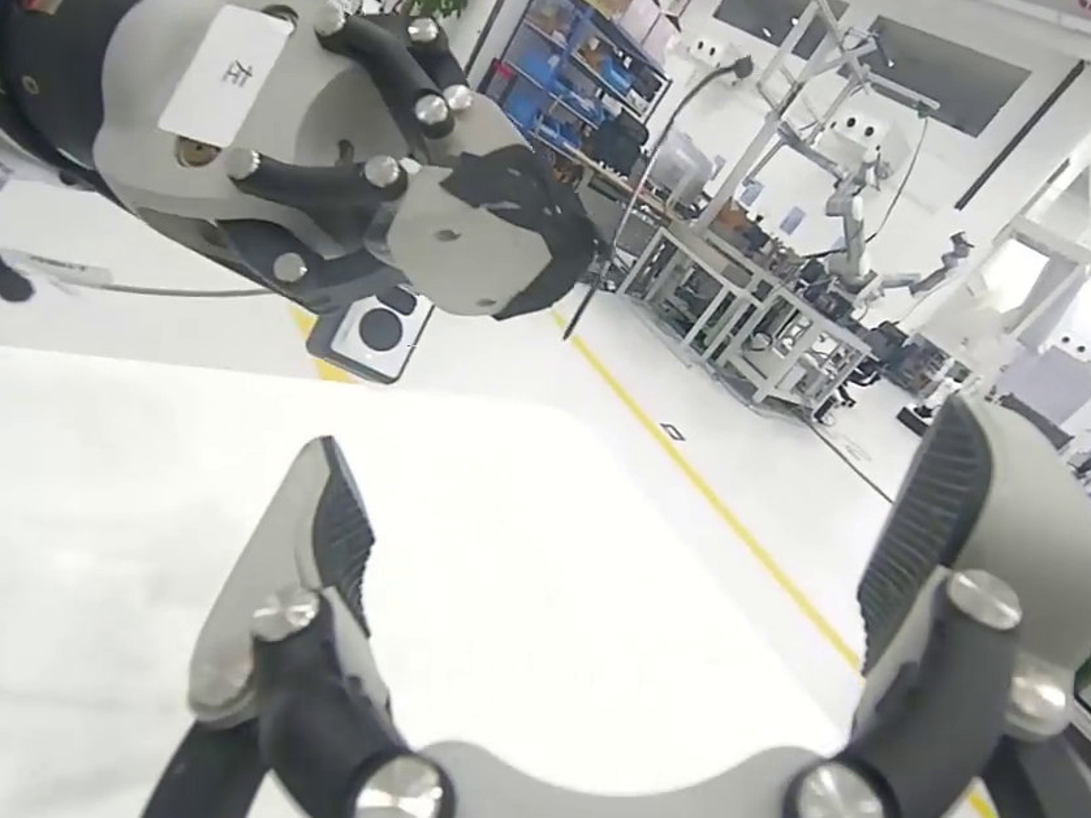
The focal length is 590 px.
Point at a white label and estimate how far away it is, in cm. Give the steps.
Location: (236, 57)
Edge pixels: (193, 58), (258, 93)
Apparent span = sqrt((258 - 193)**2 + (93 - 58)**2) = 74 px
Real span ~ 2.0 cm
Distance = focal length * real span / apparent span = 590 * 2.0 / 74 = 15.9 cm
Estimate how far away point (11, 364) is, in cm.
35.1
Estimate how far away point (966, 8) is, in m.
5.518
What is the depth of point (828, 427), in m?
4.888
